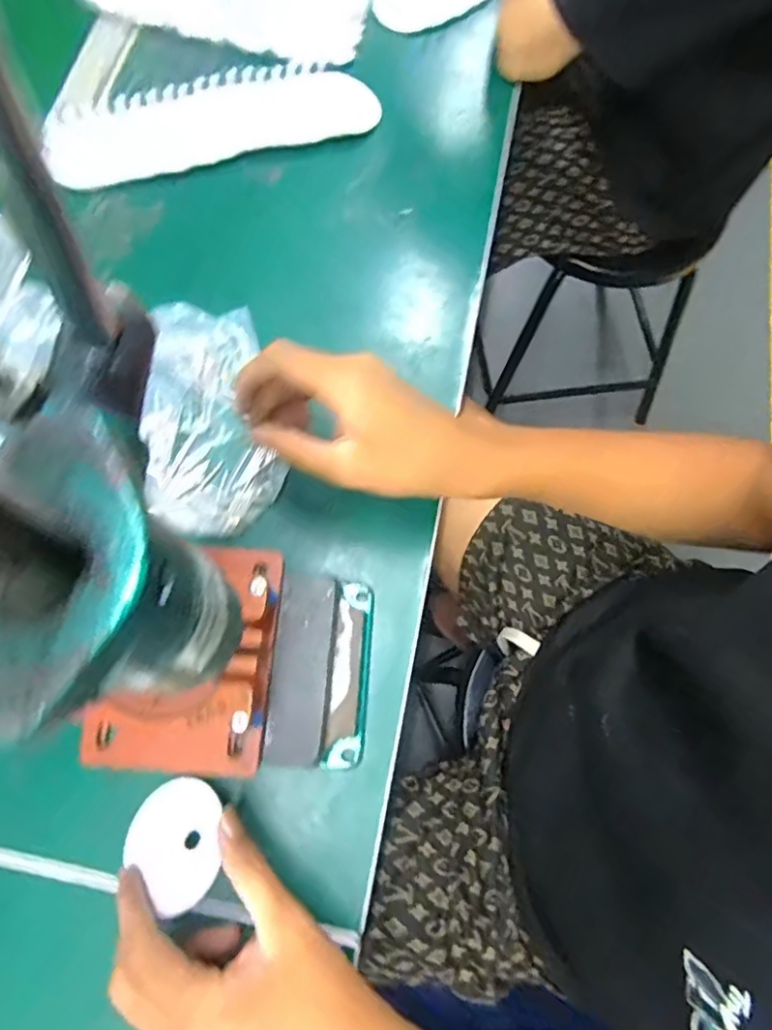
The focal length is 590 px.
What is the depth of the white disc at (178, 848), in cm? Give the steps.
Edge pixels: (172, 779), (172, 920)
True size ~ 7.7 cm
Apparent size = 920 - 779 = 141 px
Depth = focal length * true size / apparent size = 590 * 7.7 / 141 = 32.2 cm
